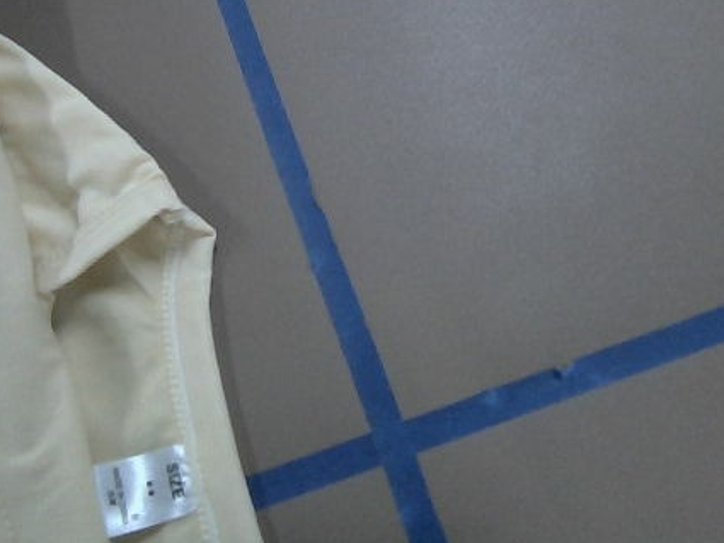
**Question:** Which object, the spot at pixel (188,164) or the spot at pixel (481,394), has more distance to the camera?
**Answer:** The spot at pixel (188,164).

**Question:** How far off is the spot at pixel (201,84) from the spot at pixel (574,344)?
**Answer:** 0.156 metres.

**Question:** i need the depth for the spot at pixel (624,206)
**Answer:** 0.248 metres.

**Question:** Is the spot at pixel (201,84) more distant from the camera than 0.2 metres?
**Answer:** Yes.

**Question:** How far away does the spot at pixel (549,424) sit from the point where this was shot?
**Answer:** 0.227 metres.

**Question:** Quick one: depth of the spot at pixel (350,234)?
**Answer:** 0.254 metres.

